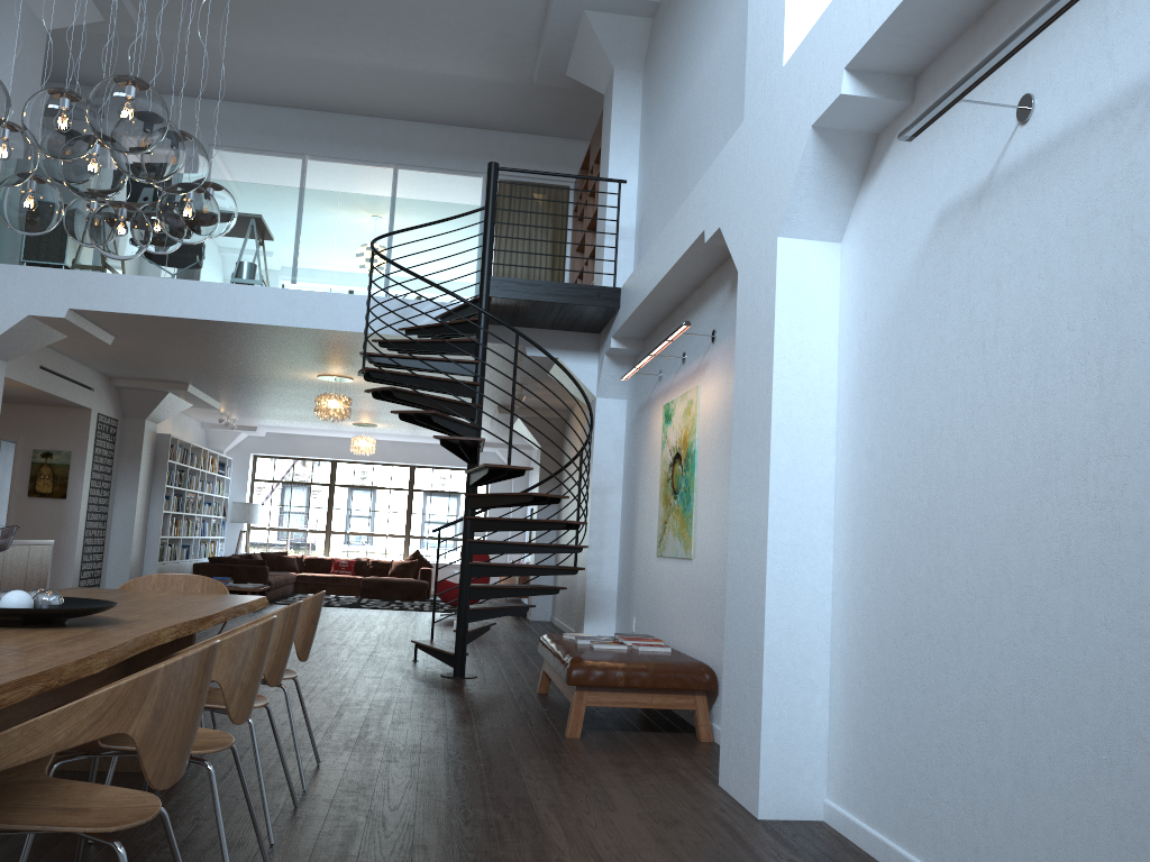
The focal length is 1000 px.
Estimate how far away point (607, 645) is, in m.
6.548
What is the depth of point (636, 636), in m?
7.196
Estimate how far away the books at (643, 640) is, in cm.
690.1
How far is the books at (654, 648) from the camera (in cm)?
657.5
